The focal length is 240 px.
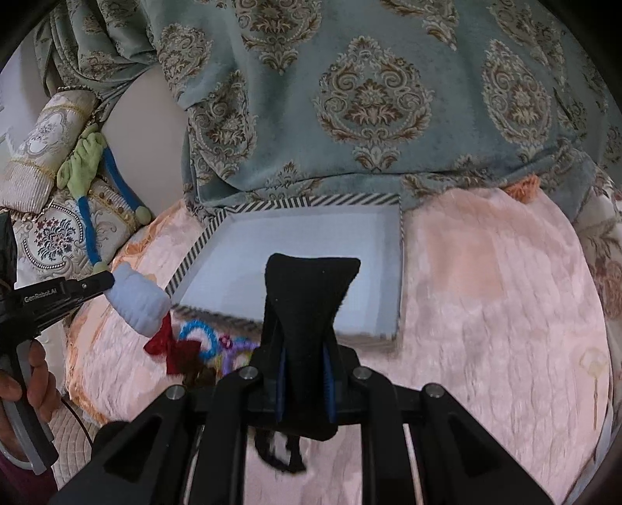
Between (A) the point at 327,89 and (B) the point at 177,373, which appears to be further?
(A) the point at 327,89

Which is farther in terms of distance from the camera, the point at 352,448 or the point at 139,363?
the point at 139,363

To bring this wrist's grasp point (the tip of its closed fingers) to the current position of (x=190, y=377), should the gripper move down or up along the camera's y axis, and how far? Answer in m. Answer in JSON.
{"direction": "down", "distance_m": 0.086}

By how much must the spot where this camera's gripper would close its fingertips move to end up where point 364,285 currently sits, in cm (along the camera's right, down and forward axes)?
(7.4, -1.3, 14.5)

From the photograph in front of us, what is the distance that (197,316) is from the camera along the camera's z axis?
11.67 inches

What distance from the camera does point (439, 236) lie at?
288 mm

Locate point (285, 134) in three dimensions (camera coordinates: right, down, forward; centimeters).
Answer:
(-3.0, -25.2, 40.8)

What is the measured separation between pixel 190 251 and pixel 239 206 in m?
0.128

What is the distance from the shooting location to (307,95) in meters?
0.356

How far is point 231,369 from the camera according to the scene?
0.234 metres

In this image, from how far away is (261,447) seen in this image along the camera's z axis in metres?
0.159

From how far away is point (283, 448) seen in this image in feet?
0.551

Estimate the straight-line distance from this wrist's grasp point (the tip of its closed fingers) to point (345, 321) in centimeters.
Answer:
13.2

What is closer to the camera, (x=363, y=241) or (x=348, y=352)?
(x=348, y=352)

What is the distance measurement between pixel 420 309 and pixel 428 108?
0.324m

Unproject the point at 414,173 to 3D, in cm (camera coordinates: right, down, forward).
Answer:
(19.6, -15.8, 35.4)

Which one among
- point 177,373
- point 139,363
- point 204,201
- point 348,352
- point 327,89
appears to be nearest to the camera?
point 348,352

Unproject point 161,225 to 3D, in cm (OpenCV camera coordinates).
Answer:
(-39.2, -11.4, 58.2)

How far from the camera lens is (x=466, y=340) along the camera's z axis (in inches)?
7.35

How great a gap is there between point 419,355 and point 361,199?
24.0cm

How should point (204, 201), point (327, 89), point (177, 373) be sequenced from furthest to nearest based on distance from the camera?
1. point (204, 201)
2. point (327, 89)
3. point (177, 373)

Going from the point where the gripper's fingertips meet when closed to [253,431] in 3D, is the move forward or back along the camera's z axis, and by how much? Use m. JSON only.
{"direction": "forward", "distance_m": 0.050}

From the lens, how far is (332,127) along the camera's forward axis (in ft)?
1.199

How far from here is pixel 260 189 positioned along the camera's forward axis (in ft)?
1.557

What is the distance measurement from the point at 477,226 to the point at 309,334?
0.320 m

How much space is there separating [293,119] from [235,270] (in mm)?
296

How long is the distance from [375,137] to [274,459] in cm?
45.9
